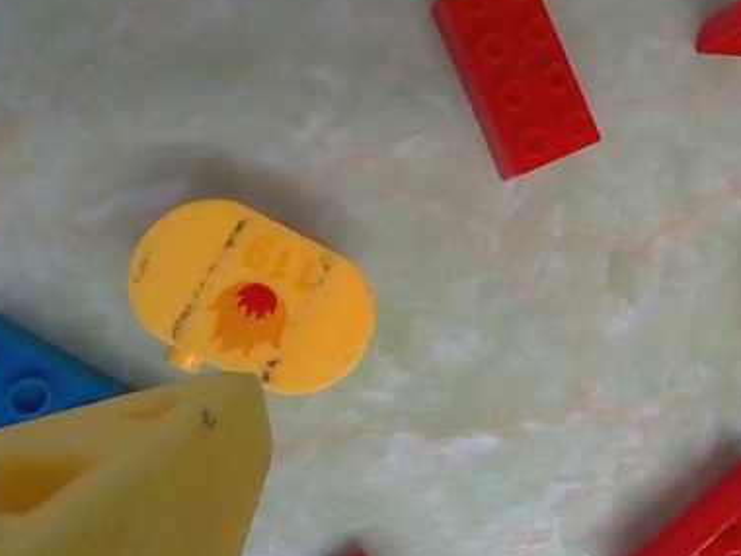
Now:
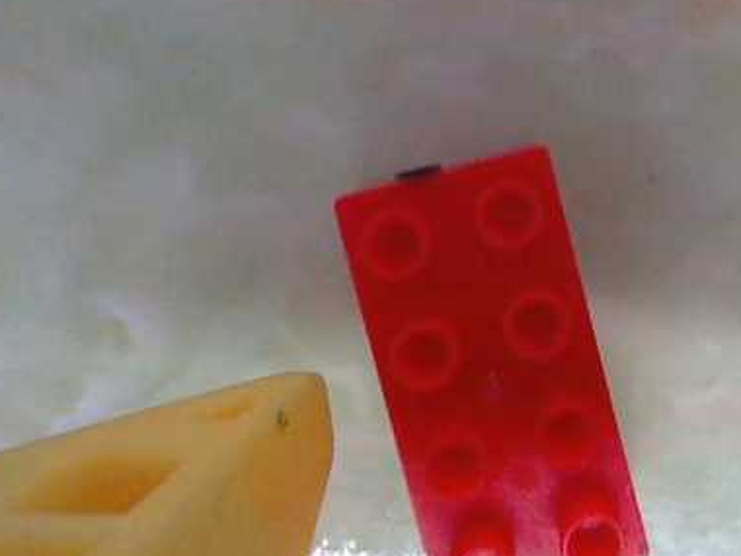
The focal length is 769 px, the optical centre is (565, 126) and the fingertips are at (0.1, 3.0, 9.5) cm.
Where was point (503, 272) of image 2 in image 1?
[520, 12]
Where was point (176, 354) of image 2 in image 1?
[353, 95]
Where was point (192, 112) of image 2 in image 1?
out of view
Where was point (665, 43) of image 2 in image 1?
out of view
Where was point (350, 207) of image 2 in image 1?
out of view
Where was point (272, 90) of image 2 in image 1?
out of view
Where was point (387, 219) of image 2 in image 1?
out of view
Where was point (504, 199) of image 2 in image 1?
out of view
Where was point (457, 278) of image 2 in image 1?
[501, 16]
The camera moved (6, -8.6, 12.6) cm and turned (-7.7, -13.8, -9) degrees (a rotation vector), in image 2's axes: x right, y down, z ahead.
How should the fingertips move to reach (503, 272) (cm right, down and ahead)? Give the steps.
In image 1: (520, 12)
Lens distortion: small
Without the rotation = (520, 12) rotated by (7.7, 13.8, 9) degrees = (736, -91)
Shift in y = -91 − 272 = -363 px
Pixels from centre = -91 − 126 = -217 px
Depth = (focal length × move down − pixels from centre × move ahead) ÷ shift = (769 × (-8.6) − (-217) × 12.6) ÷ (-363) = (-6613.4 − (-2734.2)) ÷ (-363) = -3879.2 ÷ (-363) = 10.7 cm
Right of the camera = (x − centre x) × depth ÷ focal length = (503 − 565) × 10.7 ÷ 769 = -0.9 cm
Down from the camera = (y − centre y) × depth ÷ focal length = (272 − 126) × 10.7 ÷ 769 = 2.0 cm
Offset = (right, down, depth) − fingertips = (-0.9, 2.0, 10.7) − (0.1, 3.0, 9.5) = (-1.0, -1.0, 1.2) cm
If I closed now, would that point be between the fingertips? maybe
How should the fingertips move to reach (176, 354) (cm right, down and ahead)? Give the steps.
In image 1: (353, 95)
Lens distortion: small
Without the rotation = (353, 95) rotated by (7.7, 13.8, 9) degrees = (556, -25)
Shift in x = 556 − 176 = 380 px
Pixels from centre = 556 − 565 = -9 px
Depth = (focal length × move right − pixels from centre × move ahead) ÷ shift = (769 × 6 − (-9) × 12.6) ÷ 380 = (4614 − (-113.4)) ÷ 380 = 4727.4 ÷ 380 = 12.4 cm
Right of the camera = (x − centre x) × depth ÷ focal length = (176 − 565) × 12.4 ÷ 769 = -6.3 cm
Down from the camera = (y − centre y) × depth ÷ focal length = (354 − 126) × 12.4 ÷ 769 = 3.7 cm
Offset = (right, down, depth) − fingertips = (-6.3, 3.7, 12.4) − (0.1, 3.0, 9.5) = (-6.4, 0.7, 2.9) cm
If I closed now, would that point be between the fingertips? no
